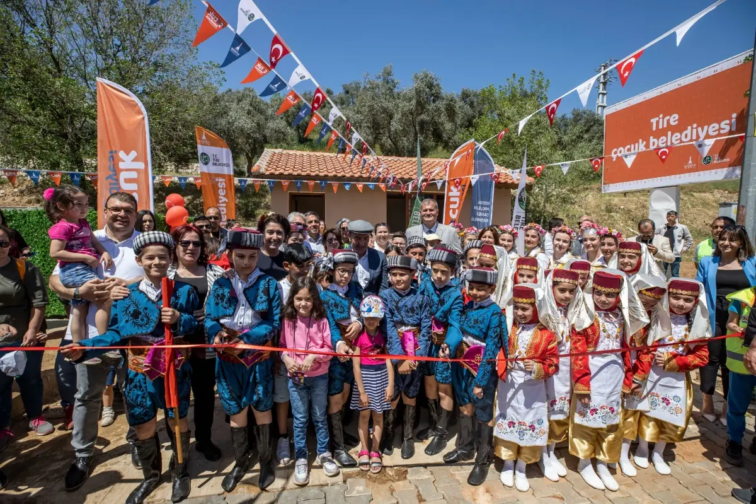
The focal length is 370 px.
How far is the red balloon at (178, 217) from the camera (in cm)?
394.7
